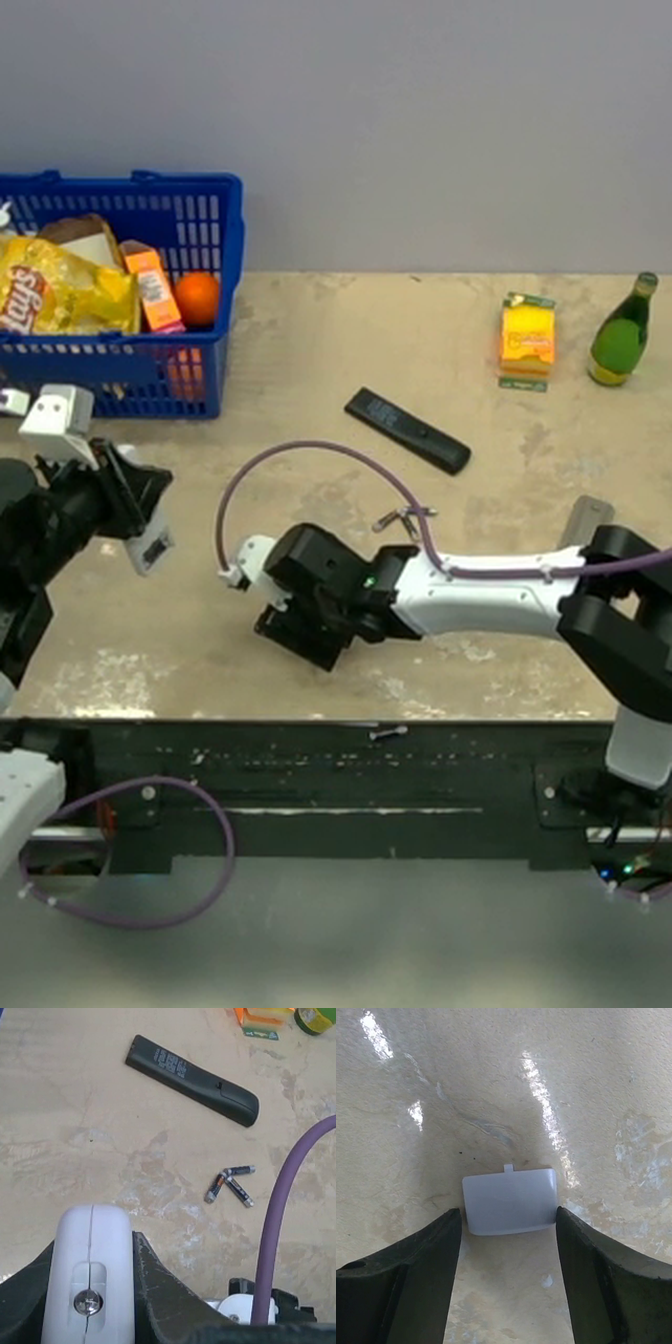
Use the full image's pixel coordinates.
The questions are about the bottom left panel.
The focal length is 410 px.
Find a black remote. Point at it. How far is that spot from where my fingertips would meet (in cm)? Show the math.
Where the fingertips would meet: at (104, 1237), depth ≈ 14.8 cm
Black remote: at (194, 1095), depth ≈ 50.4 cm
Forward = object depth − fingertip depth = 50.4 − 14.8 = 35.6 cm
Right of the fingertips ≈ 9.1 cm
Down from the fingertips ≈ -11.6 cm
Total distance = √(forward² + right² + down²) = √(35.6² + 9.1² + (-11.6)²) = 38.5 cm
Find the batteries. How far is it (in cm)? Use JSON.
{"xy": [231, 1185], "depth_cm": 47.0}
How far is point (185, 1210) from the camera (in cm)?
43.9
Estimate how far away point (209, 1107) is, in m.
0.514
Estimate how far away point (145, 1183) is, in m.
0.433
